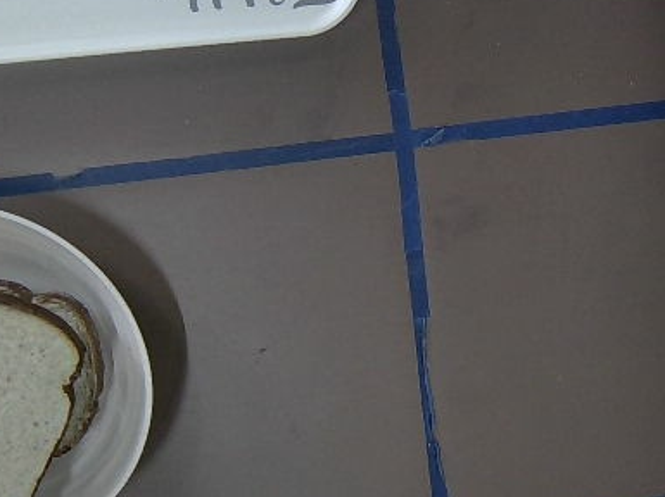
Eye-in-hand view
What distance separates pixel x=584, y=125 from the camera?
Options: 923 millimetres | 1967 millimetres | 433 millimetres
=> 433 millimetres
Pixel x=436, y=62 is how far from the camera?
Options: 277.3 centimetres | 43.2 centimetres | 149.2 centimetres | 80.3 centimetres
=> 43.2 centimetres
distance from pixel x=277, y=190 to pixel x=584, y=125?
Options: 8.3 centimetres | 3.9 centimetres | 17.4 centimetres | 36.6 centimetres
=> 17.4 centimetres
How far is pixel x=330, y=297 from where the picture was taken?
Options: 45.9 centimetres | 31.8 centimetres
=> 45.9 centimetres
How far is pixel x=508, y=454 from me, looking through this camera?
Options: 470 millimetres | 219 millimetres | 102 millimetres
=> 470 millimetres
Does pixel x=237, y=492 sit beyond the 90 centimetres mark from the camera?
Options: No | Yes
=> No
